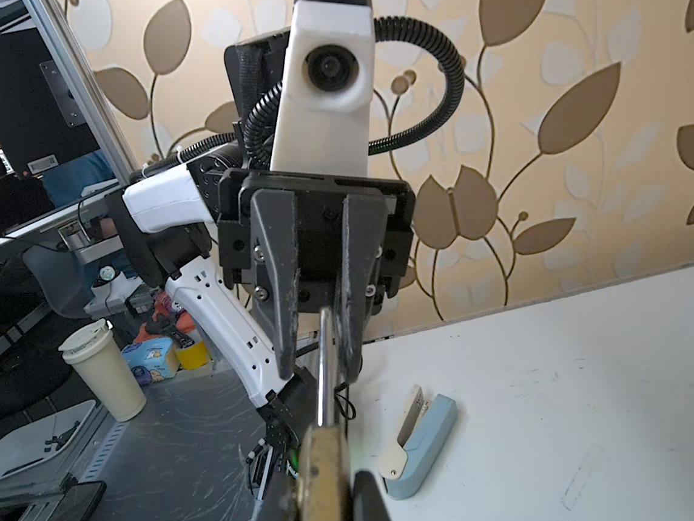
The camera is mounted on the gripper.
Question: Checking: how far is the brass padlock near (320, 495) from my camera right now (centimeters)? Roughly is fine.
Answer: Estimated at 8 centimetres.

Question: I'd like the distance from the camera to the point at (37, 500). Measure in centimeters. Roughly is fine.
Answer: I'd say 69 centimetres.

Question: I want to know how far the point at (354, 298) is from the camera. Measure in centimeters. Roughly is fine.
Answer: 16 centimetres from the camera.

